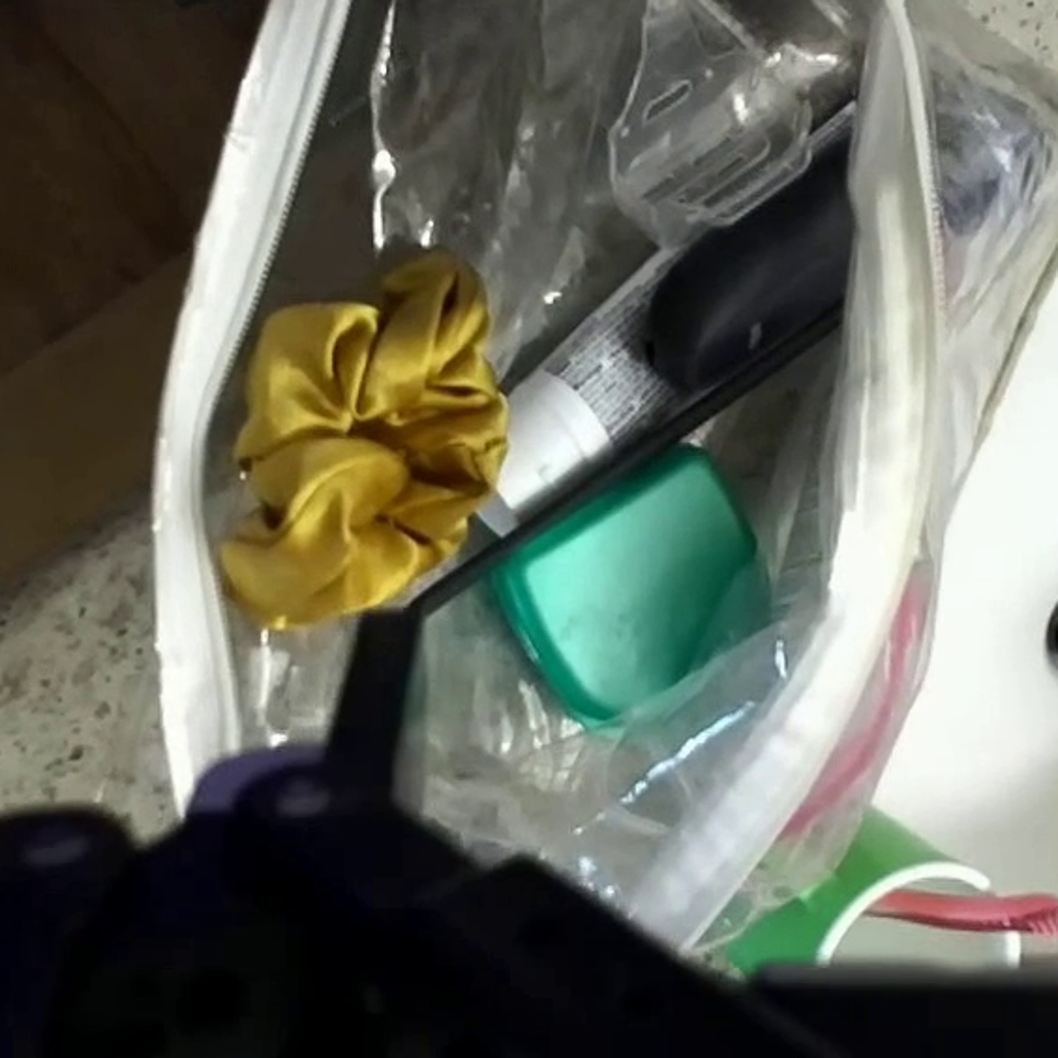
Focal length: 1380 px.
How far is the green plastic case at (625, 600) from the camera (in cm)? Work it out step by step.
Real span ≈ 8.0 cm
Edge pixels: (528, 658), (749, 527)
Span in the image = √((749 - 528)² + (658 - 527)²) = 257 px
Distance from the camera = focal length · real span / span in the image = 1380 · 8.0 / 257 = 43.0 cm
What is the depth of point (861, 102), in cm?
25.6
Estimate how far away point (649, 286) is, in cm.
41.3
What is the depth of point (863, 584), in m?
0.26
